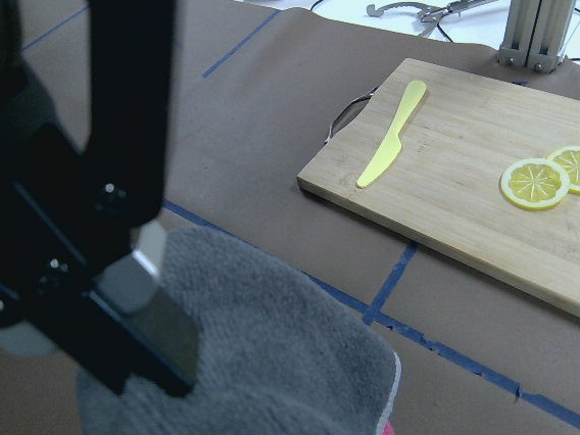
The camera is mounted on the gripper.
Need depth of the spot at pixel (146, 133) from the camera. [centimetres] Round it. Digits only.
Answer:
9
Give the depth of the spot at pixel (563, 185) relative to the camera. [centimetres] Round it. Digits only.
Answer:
43
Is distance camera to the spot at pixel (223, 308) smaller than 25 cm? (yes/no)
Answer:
Yes.
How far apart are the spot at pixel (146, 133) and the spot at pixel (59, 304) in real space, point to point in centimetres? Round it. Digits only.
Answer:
5
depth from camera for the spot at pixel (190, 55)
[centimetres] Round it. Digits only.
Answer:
73
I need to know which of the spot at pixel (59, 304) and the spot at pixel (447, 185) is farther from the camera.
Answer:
spot at pixel (447, 185)
